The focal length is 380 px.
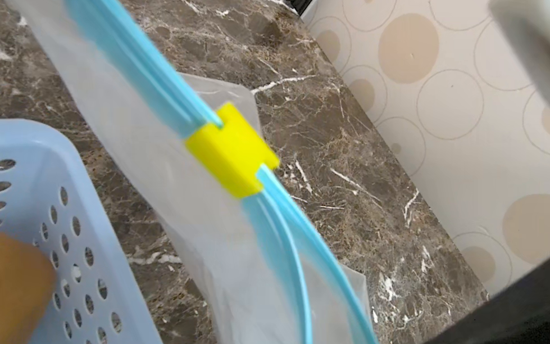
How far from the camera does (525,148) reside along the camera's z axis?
1.730ft

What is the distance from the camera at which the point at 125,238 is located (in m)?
0.261

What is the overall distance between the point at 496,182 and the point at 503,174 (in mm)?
15

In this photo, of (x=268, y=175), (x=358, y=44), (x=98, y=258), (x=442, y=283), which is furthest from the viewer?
(x=358, y=44)

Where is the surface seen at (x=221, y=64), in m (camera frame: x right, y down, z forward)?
(-0.059, -0.114, 0.435)

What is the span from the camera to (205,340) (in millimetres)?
254

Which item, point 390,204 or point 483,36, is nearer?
point 390,204

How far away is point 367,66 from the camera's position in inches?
26.26

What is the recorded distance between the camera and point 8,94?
26.9cm

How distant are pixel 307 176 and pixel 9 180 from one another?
28.6 cm

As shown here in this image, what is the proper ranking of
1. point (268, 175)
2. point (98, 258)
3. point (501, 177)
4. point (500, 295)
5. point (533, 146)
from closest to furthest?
point (268, 175) < point (500, 295) < point (98, 258) < point (533, 146) < point (501, 177)

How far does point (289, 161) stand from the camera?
41.2 cm

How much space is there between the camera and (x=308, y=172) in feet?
1.381

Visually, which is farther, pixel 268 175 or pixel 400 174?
pixel 400 174

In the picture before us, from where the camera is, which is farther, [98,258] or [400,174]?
[400,174]

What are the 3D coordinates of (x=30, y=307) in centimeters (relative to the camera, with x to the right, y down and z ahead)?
(-10.2, 5.3, 16.8)

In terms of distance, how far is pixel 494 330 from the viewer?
0.320ft

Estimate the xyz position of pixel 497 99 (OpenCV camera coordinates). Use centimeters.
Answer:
(33.6, -10.2, 54.1)

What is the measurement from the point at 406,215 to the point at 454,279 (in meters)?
0.100

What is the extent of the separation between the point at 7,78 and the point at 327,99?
375 mm

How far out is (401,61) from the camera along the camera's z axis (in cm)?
62.5

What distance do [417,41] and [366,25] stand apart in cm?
9.9

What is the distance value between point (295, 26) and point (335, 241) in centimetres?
37.4
